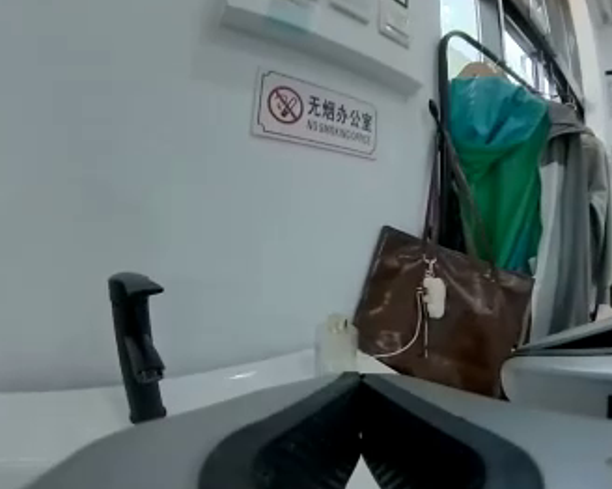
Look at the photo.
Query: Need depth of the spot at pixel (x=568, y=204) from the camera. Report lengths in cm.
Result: 48.4 cm.
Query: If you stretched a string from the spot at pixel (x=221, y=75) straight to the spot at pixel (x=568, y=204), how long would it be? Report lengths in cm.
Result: 76.0 cm.
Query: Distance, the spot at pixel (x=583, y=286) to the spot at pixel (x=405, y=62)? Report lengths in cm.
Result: 65.1 cm.
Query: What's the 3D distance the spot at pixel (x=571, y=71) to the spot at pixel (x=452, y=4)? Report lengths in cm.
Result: 261.0 cm.
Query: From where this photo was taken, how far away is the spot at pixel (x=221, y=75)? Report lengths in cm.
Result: 38.5 cm.
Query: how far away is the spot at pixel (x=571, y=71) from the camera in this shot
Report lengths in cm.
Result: 206.7 cm.
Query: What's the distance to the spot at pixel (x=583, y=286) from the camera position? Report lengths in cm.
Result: 46.3 cm.
